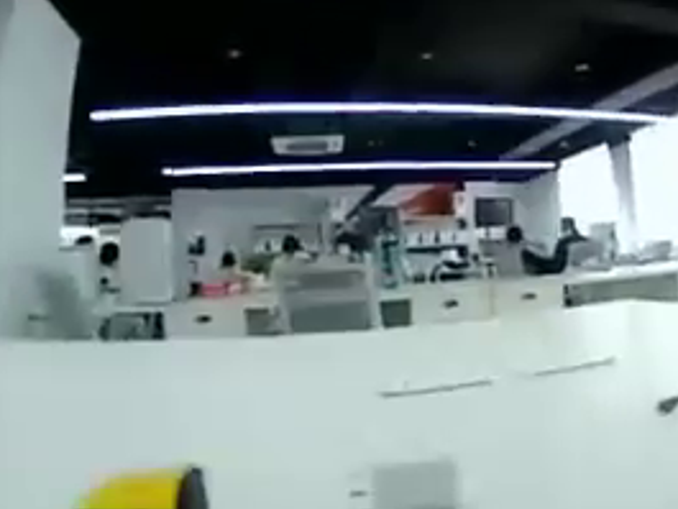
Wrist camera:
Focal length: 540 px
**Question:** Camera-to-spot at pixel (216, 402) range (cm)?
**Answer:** 60

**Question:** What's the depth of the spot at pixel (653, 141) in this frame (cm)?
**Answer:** 537

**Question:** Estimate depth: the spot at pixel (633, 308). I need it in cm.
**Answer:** 110

